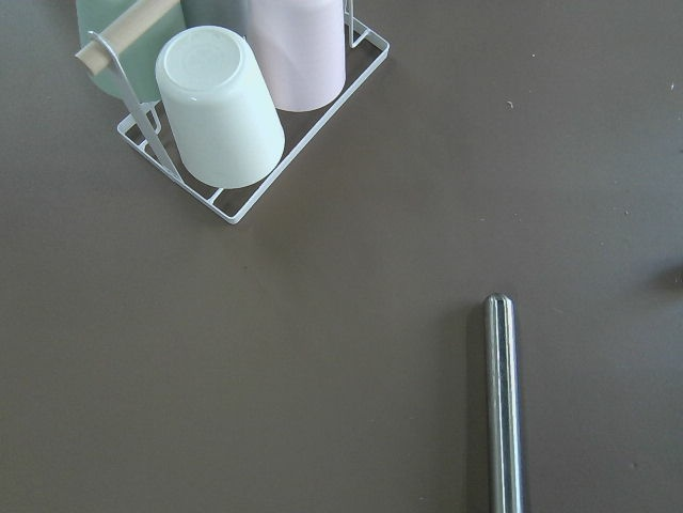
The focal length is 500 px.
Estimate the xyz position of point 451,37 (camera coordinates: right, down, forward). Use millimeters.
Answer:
(109, -220, 494)

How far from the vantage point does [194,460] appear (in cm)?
37.8

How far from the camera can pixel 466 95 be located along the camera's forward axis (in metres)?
0.479

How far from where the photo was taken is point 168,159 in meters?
0.390

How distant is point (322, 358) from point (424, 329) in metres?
0.088

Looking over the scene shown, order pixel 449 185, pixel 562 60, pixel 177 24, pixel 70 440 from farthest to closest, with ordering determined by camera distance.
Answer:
1. pixel 562 60
2. pixel 449 185
3. pixel 70 440
4. pixel 177 24

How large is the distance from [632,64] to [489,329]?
325 millimetres

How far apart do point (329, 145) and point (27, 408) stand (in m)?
0.325

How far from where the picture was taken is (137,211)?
42.4 centimetres

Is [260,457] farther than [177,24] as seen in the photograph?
Yes

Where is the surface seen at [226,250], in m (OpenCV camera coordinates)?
(-0.098, -0.008, 0.422)

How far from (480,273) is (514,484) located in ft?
0.555

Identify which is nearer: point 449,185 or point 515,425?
point 515,425

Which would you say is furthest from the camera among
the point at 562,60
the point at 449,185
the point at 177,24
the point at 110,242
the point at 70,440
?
the point at 562,60

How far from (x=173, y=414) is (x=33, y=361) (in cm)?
11.7

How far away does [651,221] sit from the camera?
46.1cm

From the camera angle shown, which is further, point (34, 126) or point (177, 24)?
point (34, 126)

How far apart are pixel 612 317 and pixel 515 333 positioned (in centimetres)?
9.8

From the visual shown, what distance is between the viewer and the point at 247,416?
1.277ft

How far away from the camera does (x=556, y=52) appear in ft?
1.639

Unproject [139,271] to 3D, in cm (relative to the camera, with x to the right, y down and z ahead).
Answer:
(-16.8, 1.0, 41.1)

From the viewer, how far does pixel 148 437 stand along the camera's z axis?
38.0cm

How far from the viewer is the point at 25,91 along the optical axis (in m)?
0.443
